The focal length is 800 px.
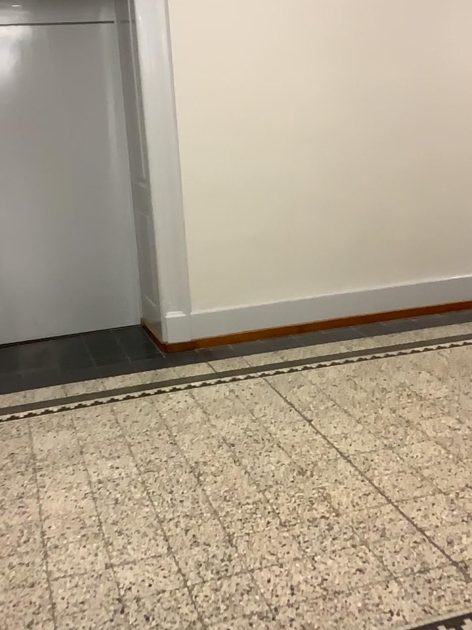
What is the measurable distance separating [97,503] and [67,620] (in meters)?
0.69

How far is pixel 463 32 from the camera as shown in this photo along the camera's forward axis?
4.84 metres

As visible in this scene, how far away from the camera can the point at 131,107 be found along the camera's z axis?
4826 mm

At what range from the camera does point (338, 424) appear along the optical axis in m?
3.61

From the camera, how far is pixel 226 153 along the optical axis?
4640mm

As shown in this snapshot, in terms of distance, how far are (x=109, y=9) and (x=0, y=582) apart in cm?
348

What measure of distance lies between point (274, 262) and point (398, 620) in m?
2.85

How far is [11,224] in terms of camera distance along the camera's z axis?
16.1 ft

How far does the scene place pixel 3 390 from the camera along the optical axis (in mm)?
4261

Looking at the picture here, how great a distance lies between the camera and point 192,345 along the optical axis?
478 cm

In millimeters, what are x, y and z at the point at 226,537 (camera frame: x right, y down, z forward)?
(-35, 749, 2764)

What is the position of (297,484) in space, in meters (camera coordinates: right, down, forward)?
(0.23, 0.64, 3.10)

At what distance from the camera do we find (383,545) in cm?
266

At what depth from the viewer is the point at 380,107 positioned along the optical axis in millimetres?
4836

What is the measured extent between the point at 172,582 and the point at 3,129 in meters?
3.25

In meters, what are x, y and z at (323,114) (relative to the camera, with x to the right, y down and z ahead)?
(0.53, -1.20, 4.75)

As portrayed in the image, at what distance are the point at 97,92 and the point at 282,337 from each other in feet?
6.25
